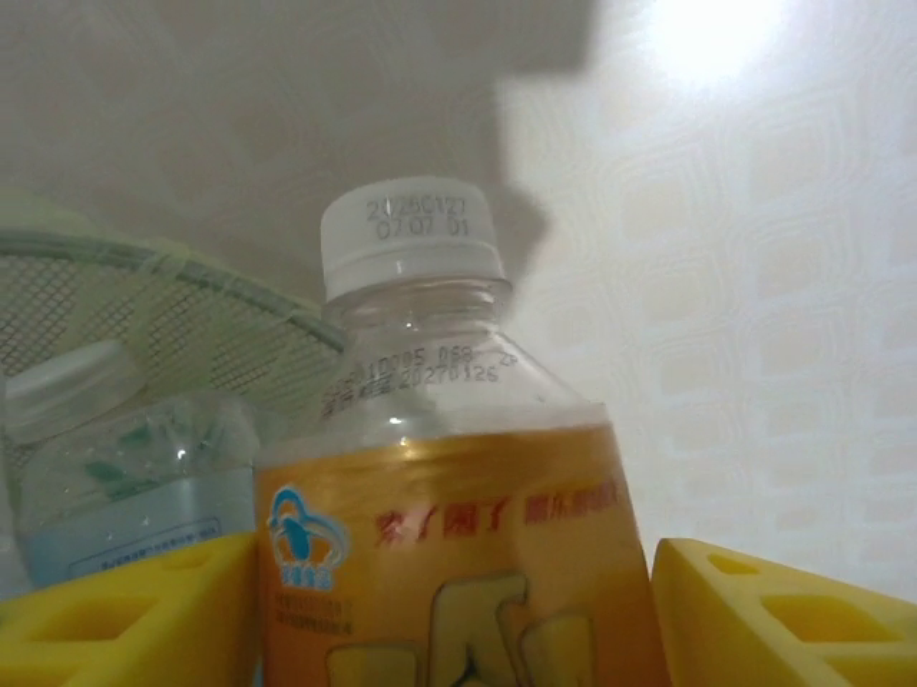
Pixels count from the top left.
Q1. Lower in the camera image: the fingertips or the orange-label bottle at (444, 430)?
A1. the fingertips

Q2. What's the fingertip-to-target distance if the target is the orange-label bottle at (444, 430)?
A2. 3.1 centimetres

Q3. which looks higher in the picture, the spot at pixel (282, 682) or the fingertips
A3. the fingertips

